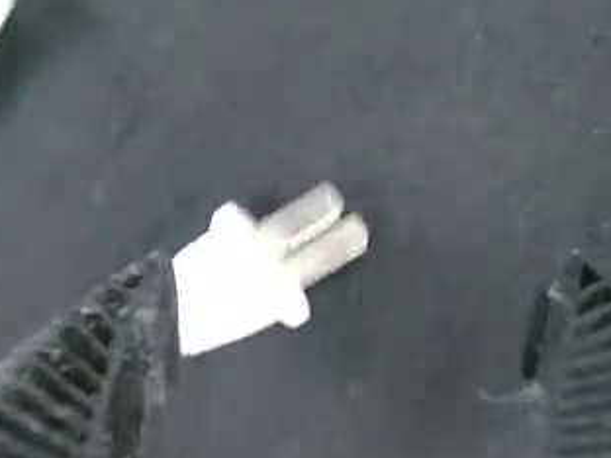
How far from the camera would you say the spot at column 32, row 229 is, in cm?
~14.8 cm

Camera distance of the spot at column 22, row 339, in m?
~0.152 m

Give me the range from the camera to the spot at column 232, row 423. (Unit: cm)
~16.8 cm

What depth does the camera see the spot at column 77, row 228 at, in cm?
~14.9 cm

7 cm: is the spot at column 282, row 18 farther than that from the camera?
yes

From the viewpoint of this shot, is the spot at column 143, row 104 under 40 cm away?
yes

